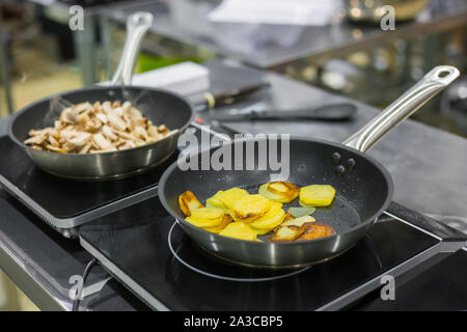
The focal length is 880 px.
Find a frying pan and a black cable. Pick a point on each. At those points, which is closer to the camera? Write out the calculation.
Frying pan: pixel (304, 171), depth ≈ 119.1 cm
Black cable: pixel (84, 280), depth ≈ 106.7 cm
Depths: 106.7 < 119.1
Answer: black cable
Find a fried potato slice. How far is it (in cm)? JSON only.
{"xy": [316, 231], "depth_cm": 102.4}
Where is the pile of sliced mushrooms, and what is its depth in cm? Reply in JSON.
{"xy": [98, 129], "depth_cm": 126.9}
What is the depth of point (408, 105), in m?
1.161
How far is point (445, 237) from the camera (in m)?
1.073
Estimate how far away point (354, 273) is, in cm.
99.8
